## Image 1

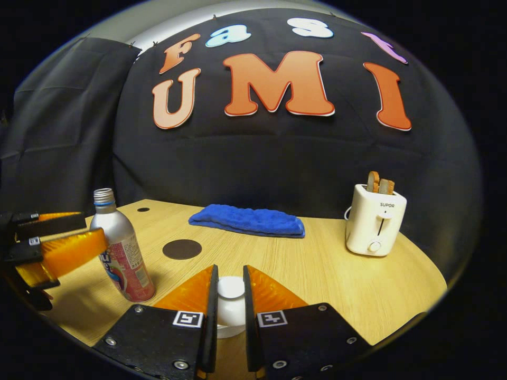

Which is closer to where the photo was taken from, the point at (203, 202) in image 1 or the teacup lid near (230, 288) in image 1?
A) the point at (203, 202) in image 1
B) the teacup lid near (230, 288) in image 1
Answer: B
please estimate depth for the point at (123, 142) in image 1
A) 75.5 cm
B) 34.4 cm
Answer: A
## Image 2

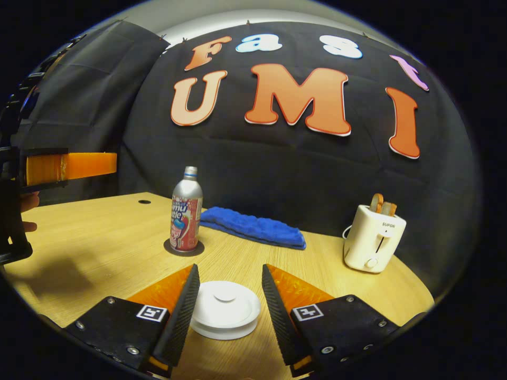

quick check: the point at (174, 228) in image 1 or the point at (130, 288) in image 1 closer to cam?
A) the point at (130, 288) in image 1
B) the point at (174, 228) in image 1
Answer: A
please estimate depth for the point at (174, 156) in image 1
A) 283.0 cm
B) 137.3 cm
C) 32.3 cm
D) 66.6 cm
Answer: D
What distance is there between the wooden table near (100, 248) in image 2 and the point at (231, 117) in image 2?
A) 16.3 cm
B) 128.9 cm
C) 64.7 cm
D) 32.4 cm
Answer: C
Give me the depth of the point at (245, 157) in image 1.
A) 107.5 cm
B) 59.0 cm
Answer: B
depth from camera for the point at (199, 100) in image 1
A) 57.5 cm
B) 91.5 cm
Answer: A
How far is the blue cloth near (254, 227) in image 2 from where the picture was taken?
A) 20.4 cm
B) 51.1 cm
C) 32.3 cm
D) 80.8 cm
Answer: B
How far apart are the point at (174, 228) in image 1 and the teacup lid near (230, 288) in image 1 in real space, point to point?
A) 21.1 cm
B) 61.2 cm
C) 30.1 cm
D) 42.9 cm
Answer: D
